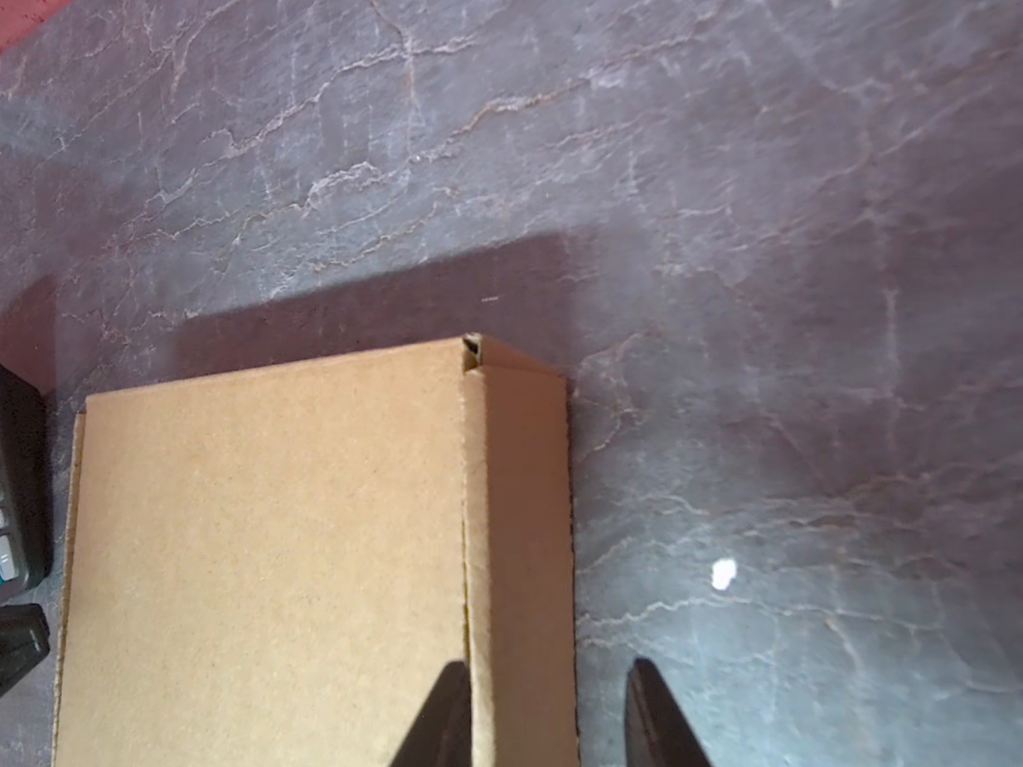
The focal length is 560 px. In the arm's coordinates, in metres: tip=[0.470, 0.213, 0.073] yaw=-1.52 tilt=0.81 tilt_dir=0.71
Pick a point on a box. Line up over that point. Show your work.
Box: at (325, 512)
Where the gripper would land: (653, 616)
Error right in the picture ≈ -0.073 m
Error up in the picture ≈ 0.025 m
Picture right, in the arm's axes = (cos(yaw), sin(yaw)) = (cos(-1.52), sin(-1.52)) = (0.051, -0.999)
Picture up, in the arm's axes = (-sin(yaw), cos(yaw)) = (0.999, 0.051)
Move = error right × picture right + error up × picture up = -0.073 × (0.051, -0.999) + 0.025 × (0.999, 0.051) = (0.021, 0.074) m
Target = tip + move = (0.470, 0.213) + (0.021, 0.074) = (0.491, 0.287) m
Length of the move = √(0.021² + 0.074²) = 0.077 m
Lined up before the move (within 0.02 m)? 0.077 ≥ 0.02, so no
